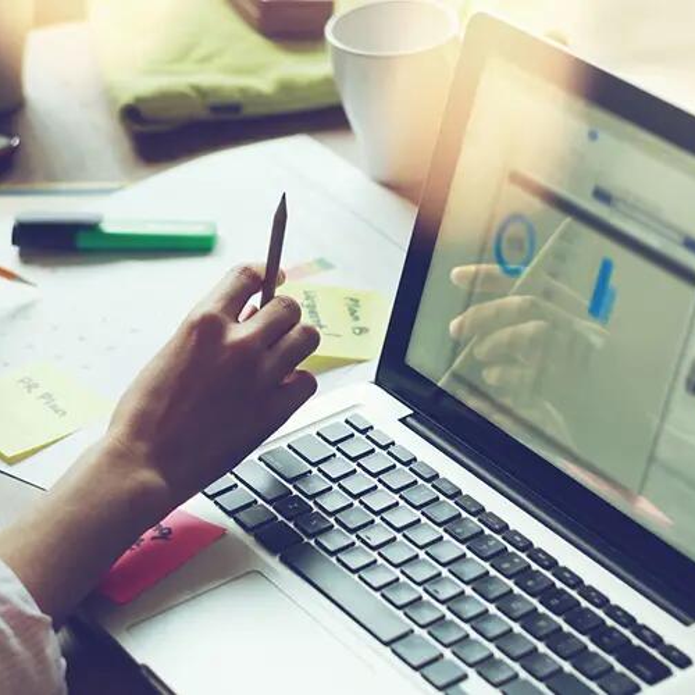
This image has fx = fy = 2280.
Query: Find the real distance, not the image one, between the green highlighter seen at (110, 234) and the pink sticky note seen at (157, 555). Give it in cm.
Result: About 26.6 centimeters
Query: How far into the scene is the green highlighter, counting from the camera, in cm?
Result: About 124.1 centimeters
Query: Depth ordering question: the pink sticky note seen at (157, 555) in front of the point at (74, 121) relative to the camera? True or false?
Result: True
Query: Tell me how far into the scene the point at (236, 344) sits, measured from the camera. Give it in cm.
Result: About 105.7 centimeters
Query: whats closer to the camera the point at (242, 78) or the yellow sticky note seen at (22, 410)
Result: The yellow sticky note seen at (22, 410)
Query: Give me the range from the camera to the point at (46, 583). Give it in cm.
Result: About 99.7 centimeters
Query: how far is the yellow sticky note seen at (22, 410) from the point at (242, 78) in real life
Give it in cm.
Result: About 32.7 centimeters
